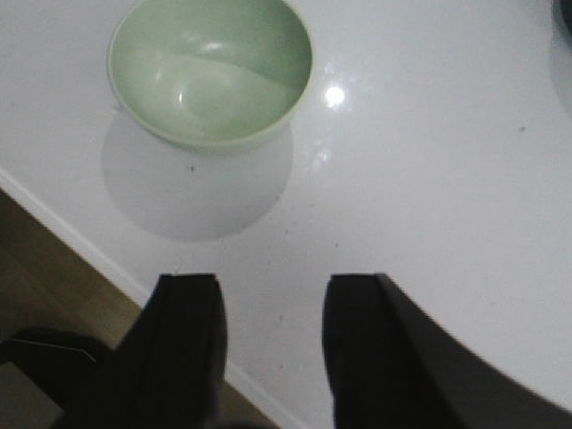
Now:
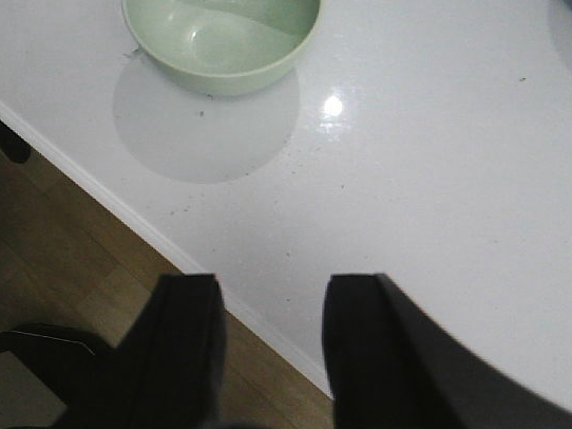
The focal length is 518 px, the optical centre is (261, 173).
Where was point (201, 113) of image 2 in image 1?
[191, 168]
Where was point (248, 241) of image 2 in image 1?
[240, 308]
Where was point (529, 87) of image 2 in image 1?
[527, 137]
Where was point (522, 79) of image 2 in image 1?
[521, 129]
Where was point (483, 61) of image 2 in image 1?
[481, 110]
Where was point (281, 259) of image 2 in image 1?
[273, 327]
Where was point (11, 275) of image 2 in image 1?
[11, 280]
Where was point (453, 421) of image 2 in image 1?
on the gripper
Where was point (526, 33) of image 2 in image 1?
[525, 78]
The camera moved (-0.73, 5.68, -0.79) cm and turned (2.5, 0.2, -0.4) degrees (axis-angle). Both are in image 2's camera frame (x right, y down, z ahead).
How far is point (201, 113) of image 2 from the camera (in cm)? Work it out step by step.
Same point in image 1: (191, 168)
Lens distortion: small
Without the rotation = (191, 168) rotated by (-2.5, -0.2, 0.4) degrees = (189, 190)
Disparity in y = 190 − 113 = 77 px
Pixels from centre = 190 − 173 = 17 px
Depth = (focal length × move down − pixels from centre × move ahead) ÷ disparity = (518 × 5.68 − 17 × (-0.79)) ÷ 77 = (2942.24 − (-13.43)) ÷ 77 = 2955.67 ÷ 77 = 38.4 cm
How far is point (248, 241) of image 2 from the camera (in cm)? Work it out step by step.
Same point in image 1: (240, 308)
Lens distortion: small
Without the rotation = (240, 308) rotated by (-2.5, -0.2, 0.4) degrees = (237, 332)
Disparity in y = 332 − 241 = 91 px
Pixels from centre = 332 − 173 = 159 px
Depth = (focal length × move down − pixels from centre × move ahead) ÷ disparity = (518 × 5.68 − 159 × (-0.79)) ÷ 91 = (2942.24 − (-125.61)) ÷ 91 = 3067.85 ÷ 91 = 33.7 cm
